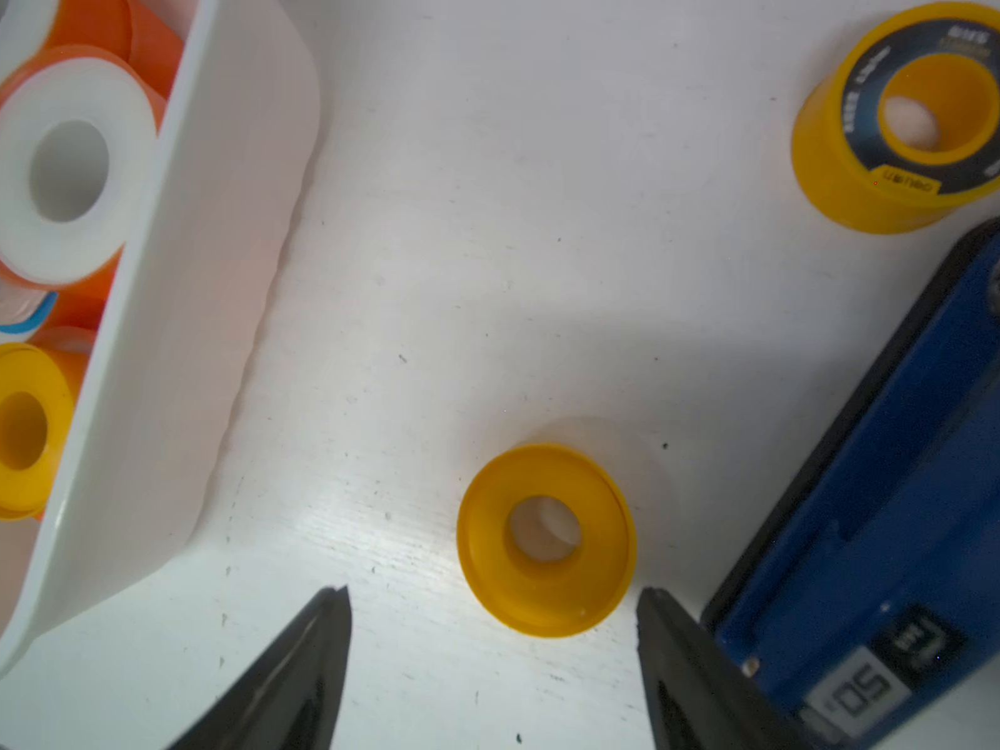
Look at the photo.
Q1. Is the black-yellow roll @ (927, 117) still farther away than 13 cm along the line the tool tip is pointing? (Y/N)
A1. N

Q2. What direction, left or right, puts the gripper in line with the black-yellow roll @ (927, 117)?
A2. Right, judging by the image.

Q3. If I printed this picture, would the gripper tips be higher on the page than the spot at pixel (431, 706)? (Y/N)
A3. Y.

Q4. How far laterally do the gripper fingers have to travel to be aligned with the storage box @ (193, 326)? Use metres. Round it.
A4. 0.09 m left, more or less.

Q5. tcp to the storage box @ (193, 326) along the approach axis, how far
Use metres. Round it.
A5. 0.06 m along the approach axis.

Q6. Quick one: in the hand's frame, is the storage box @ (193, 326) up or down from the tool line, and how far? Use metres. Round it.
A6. The gripper's vertical error to the storage box @ (193, 326), expressed in its own frame, is 0.04 m up.

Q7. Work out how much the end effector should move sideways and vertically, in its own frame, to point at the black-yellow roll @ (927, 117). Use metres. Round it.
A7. The gripper should go 0.14 m right and 0.10 m up.

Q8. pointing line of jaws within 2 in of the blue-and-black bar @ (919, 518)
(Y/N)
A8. N

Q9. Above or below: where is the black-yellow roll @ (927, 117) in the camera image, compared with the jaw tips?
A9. In the camera image, the black-yellow roll @ (927, 117) is above the jaw tips.

